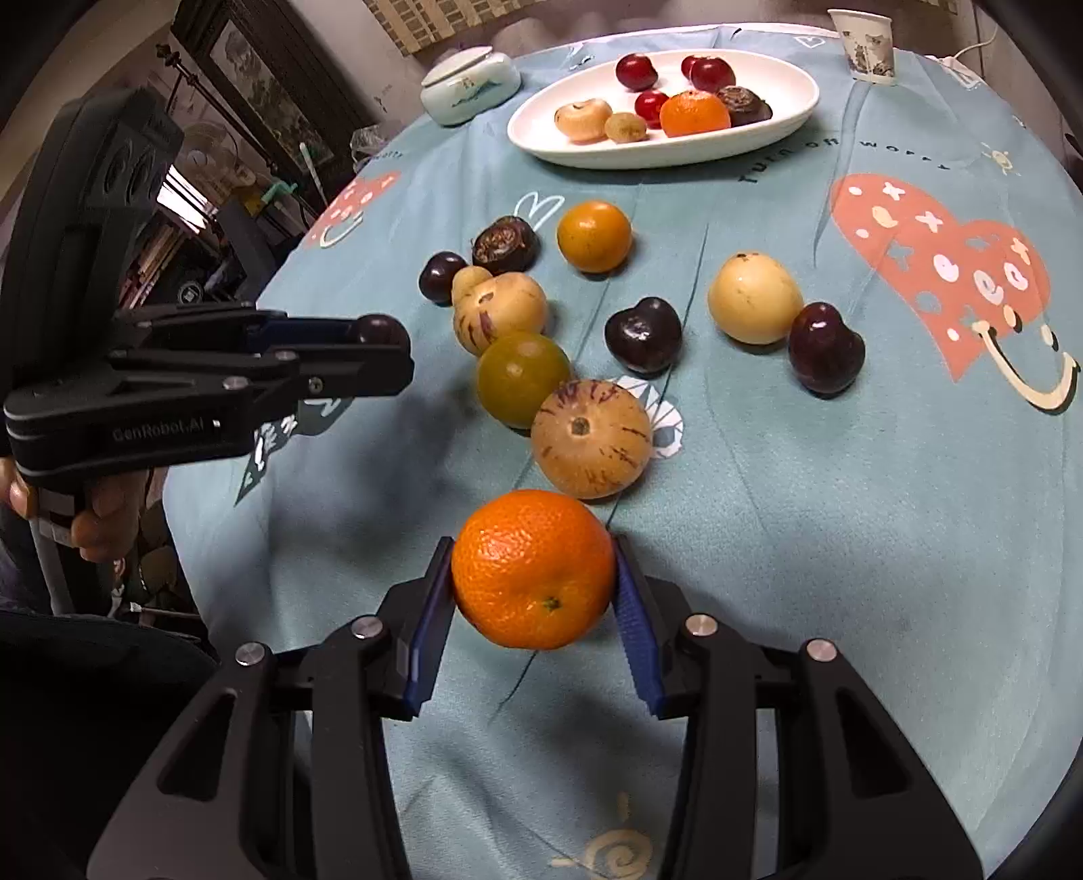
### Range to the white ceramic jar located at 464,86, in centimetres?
36.6 centimetres

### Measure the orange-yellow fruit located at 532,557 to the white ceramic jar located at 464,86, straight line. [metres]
0.543 metres

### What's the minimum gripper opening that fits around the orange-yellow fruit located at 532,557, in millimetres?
42 millimetres

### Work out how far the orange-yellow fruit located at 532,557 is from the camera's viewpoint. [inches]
3.7 inches

